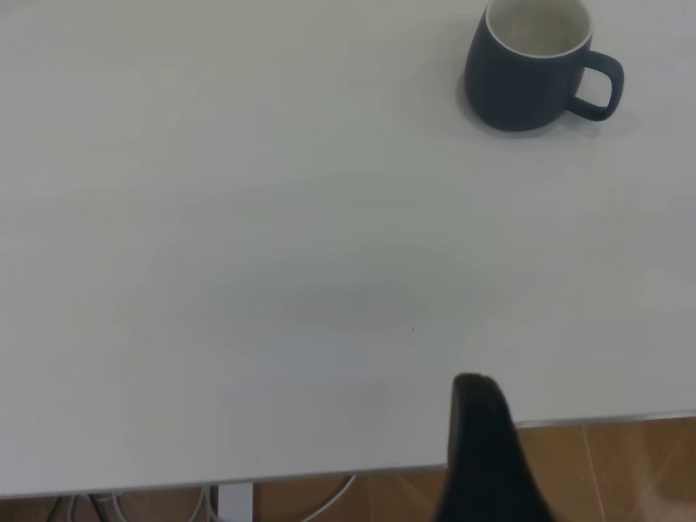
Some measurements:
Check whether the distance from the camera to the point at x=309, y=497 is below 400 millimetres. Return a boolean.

False

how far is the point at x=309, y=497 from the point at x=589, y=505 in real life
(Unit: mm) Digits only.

404

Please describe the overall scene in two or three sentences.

A dark mug with a pale interior rests near the far edge of the view on an otherwise mostly bare white tabletop. A blurred dark gripper finger extends into view from the bottom. Beyond the near edge of the table, a brown tiled floor and several cables are visible.

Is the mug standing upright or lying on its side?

Standing upright

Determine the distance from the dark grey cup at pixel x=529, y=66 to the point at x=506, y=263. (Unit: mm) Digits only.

133

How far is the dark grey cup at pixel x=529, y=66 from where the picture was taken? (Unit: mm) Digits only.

441

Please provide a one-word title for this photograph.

Tabletop

